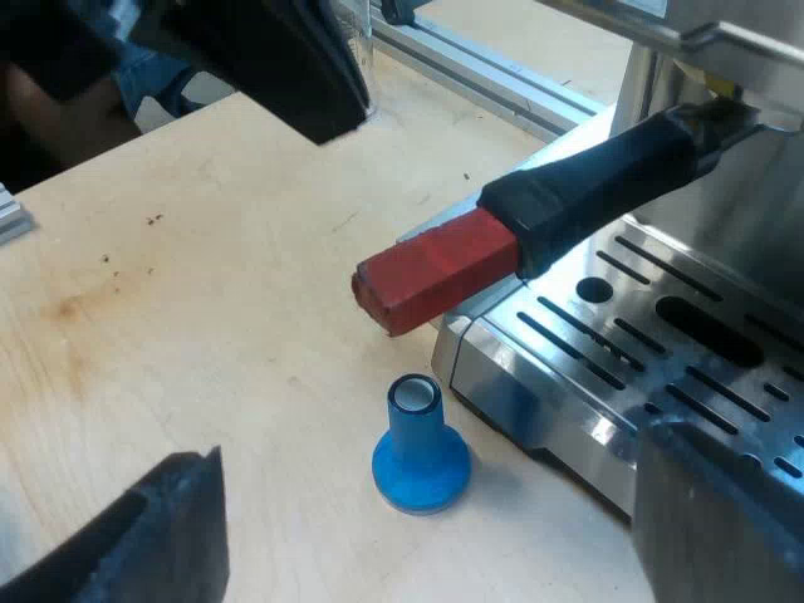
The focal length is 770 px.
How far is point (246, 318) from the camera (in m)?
0.478
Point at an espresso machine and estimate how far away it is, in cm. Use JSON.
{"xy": [668, 317], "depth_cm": 38.8}
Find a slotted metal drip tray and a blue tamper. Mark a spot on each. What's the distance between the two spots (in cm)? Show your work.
Slotted metal drip tray: pixel (630, 333), depth ≈ 38.2 cm
Blue tamper: pixel (420, 461), depth ≈ 36.8 cm
Gap in the image plane ≈ 12.1 cm
Depth gap = 38.2 - 36.8 = 1.4 cm
Total distance = √(gap in the image plane² + depth gap²) = √(12.1² + 1.4²) = 12.2 cm
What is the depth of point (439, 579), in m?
0.358
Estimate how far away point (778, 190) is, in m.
0.360
